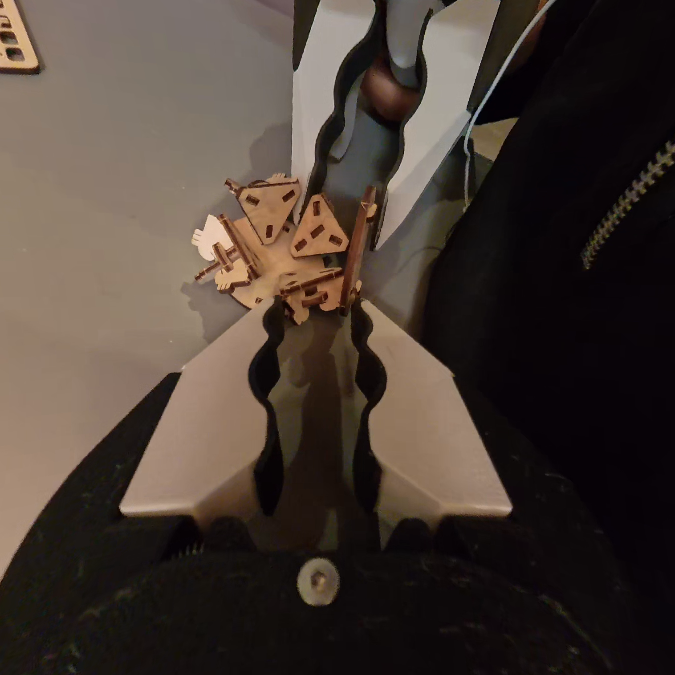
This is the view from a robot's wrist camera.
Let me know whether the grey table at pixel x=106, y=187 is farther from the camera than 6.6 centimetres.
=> yes
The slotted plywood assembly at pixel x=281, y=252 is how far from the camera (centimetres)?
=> about 15.7 centimetres
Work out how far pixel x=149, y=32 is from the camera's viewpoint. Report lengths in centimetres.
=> about 18.8 centimetres
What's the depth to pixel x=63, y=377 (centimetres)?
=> about 12.2 centimetres
